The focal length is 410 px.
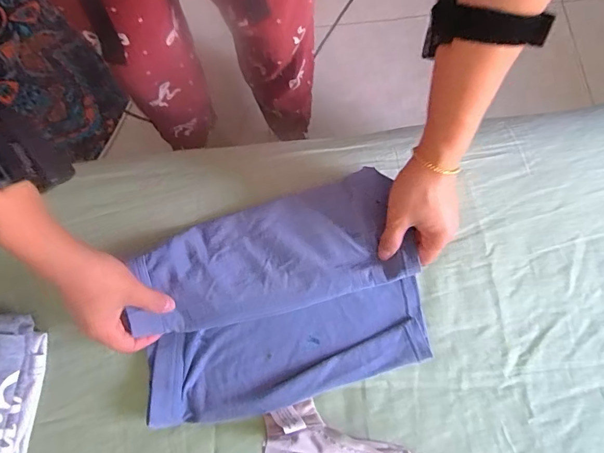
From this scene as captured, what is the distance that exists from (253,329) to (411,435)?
181mm

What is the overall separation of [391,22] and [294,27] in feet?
1.959

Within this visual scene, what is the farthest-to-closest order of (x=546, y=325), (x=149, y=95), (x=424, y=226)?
(x=149, y=95) → (x=546, y=325) → (x=424, y=226)

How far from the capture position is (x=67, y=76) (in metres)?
1.017

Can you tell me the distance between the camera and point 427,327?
411 millimetres

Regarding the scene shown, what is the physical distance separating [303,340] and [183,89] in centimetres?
49.5

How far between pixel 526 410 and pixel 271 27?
0.547 metres

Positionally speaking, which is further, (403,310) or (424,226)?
(403,310)

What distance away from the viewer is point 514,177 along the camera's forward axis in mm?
448

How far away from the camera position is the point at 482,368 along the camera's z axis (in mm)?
401

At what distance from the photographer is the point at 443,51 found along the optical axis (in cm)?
31.1

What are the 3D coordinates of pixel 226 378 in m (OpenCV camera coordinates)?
(-0.074, 0.149, 0.399)

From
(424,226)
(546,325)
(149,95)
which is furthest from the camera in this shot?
(149,95)

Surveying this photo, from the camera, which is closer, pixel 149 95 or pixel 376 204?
pixel 376 204

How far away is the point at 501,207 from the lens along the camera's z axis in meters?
0.437

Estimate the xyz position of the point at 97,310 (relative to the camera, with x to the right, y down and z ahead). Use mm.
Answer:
(-170, 70, 340)

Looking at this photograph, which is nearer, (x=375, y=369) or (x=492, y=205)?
(x=375, y=369)

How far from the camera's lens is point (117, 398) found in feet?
1.317

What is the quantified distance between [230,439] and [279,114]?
0.574 metres

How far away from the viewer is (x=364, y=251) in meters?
0.410

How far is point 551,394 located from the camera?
396mm

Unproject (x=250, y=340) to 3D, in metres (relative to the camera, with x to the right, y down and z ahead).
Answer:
(-0.051, 0.113, 0.404)

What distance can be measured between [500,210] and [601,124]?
16.5 centimetres
